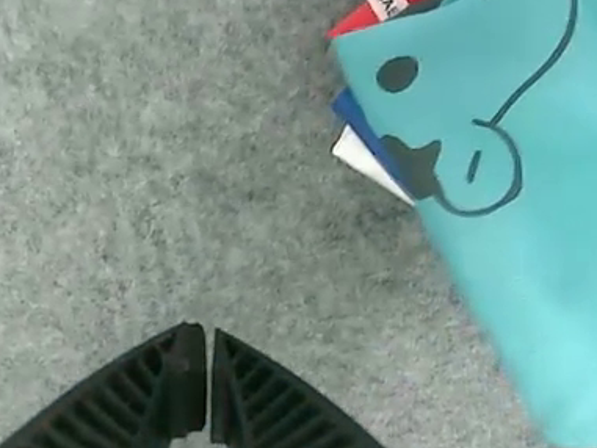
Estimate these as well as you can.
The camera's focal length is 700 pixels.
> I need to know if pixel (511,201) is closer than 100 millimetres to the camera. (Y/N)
N
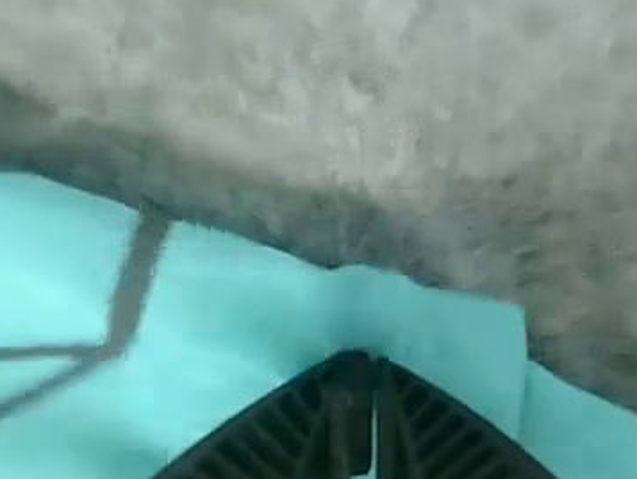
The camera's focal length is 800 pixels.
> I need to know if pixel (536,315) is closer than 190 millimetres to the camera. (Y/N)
Y
